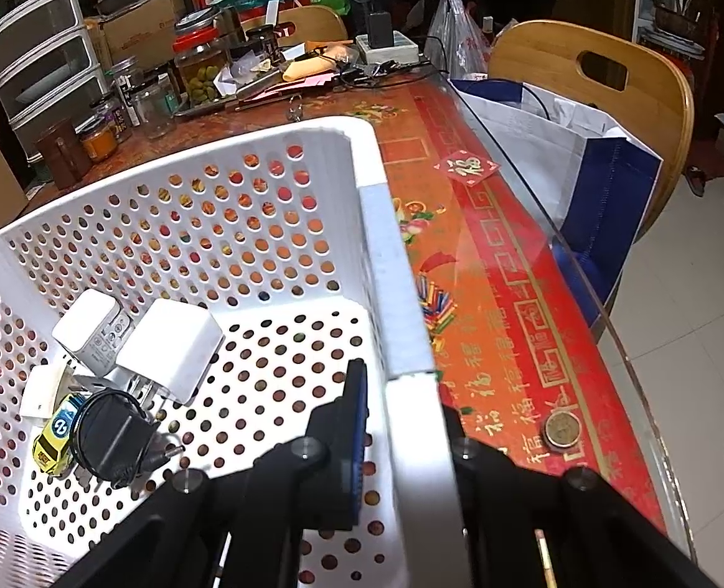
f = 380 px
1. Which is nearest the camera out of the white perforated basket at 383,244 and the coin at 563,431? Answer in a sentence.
Between the white perforated basket at 383,244 and the coin at 563,431, the one more in the foreground is the white perforated basket.
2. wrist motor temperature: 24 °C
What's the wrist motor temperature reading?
The wrist motor is reading 24 °C.
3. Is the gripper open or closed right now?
The gripper is open, with its jaws on either side of the rim.
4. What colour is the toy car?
The toy car is mostly yellow.
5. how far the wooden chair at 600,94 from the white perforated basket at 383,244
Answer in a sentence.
In the real scene, the wooden chair at 600,94 and the white perforated basket at 383,244 are separated by 562mm, point to point.
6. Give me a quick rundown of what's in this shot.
A black gripper straddles the rim of a plastic basket holding several adapters and a toy car, on a table with a red patterned cover, with jars, a paper bag and chairs around it.
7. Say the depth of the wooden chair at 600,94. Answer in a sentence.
From the lens, the wooden chair at 600,94 is about 437mm away.
